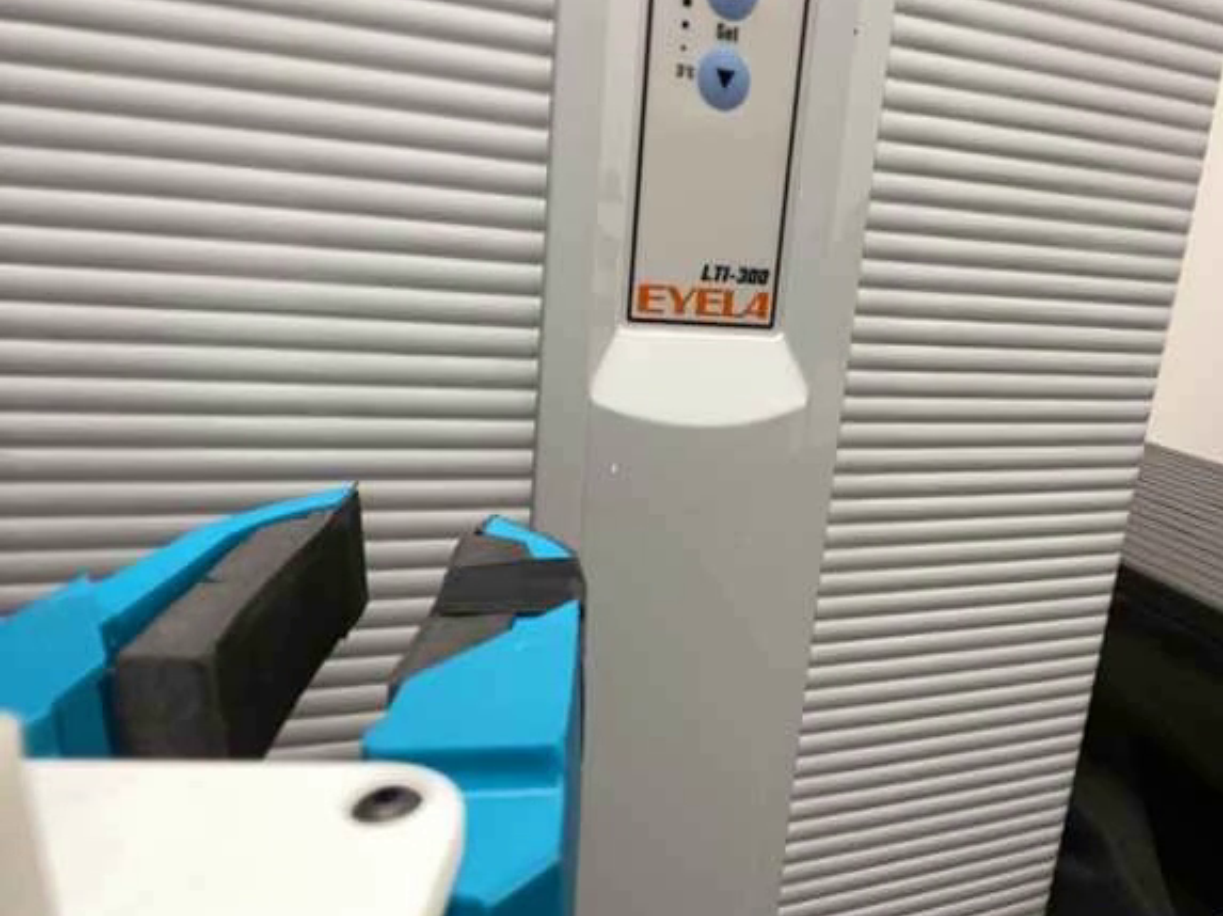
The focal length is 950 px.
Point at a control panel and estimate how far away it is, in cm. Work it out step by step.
Pixel: (713, 163)
Edges: (642, 131), (793, 143)
Span in the image = √((793 - 642)² + (143 - 131)²) = 151 px
Physical span ≈ 3.8 cm
Distance from the camera = focal length × physical span / span in the image = 950 × 3.8 / 151 = 23.9 cm
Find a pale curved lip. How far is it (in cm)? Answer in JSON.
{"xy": [701, 378], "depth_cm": 23.9}
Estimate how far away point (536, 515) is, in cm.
23.3
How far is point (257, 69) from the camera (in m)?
0.190
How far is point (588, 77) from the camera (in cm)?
21.1
